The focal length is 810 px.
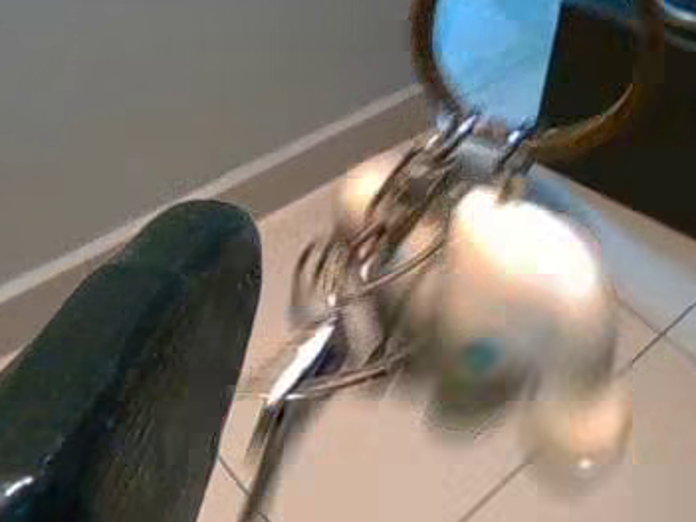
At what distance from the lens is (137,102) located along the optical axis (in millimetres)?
950

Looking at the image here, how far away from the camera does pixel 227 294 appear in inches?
3.54

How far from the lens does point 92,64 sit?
2.911 feet

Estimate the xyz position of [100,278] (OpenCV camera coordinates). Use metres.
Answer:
(-0.024, 0.002, 0.081)

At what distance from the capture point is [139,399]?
7.0 centimetres

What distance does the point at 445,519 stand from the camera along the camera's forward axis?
90.0 cm

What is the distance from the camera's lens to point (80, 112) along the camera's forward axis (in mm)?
915

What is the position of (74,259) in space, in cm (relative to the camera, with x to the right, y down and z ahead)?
(-32.6, -0.5, 102.2)

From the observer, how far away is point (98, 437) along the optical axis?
0.07 meters

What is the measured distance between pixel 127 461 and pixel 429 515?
0.88 metres

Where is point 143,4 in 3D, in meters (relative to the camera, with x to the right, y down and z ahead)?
(-0.220, -0.277, 0.879)

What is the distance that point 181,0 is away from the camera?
0.90m

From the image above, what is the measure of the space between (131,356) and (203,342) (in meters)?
0.01

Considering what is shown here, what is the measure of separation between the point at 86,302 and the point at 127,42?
2.890 ft

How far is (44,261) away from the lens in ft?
3.31

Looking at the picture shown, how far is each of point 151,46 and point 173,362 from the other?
2.950 ft
